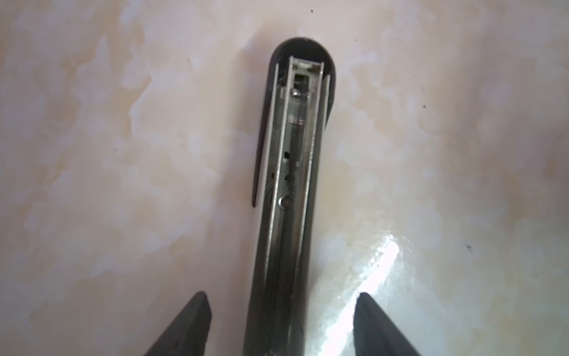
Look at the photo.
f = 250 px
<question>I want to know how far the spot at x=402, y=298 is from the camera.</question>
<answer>12.7 cm</answer>
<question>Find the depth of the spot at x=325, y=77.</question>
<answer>10.0 cm</answer>
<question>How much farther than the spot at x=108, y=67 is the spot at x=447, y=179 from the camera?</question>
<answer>2.5 cm</answer>
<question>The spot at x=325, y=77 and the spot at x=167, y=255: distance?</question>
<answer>9.8 cm</answer>
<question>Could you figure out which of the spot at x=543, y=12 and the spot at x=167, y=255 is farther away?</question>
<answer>the spot at x=543, y=12</answer>
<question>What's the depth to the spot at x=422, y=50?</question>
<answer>13.5 cm</answer>
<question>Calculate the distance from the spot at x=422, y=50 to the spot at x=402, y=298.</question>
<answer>12.2 cm</answer>
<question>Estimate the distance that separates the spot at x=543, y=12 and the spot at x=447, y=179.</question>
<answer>11.9 cm</answer>
